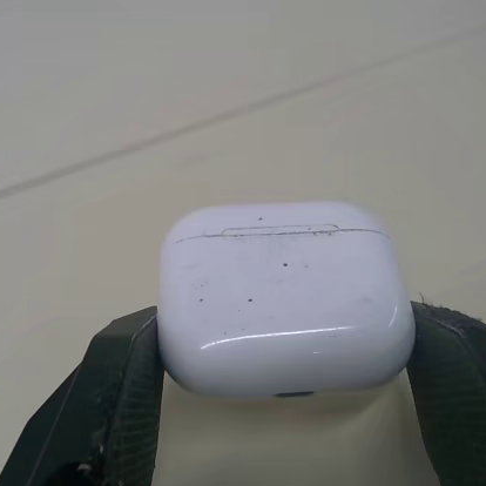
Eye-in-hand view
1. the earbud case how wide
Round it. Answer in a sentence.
It measures about 5 cm.
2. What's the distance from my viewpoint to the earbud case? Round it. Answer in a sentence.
That's 8 cm.
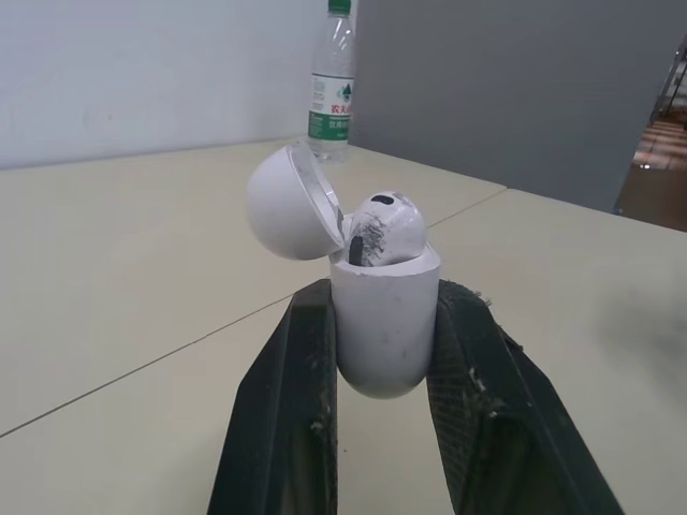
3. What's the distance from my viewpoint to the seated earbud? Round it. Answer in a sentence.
That's 7 cm.
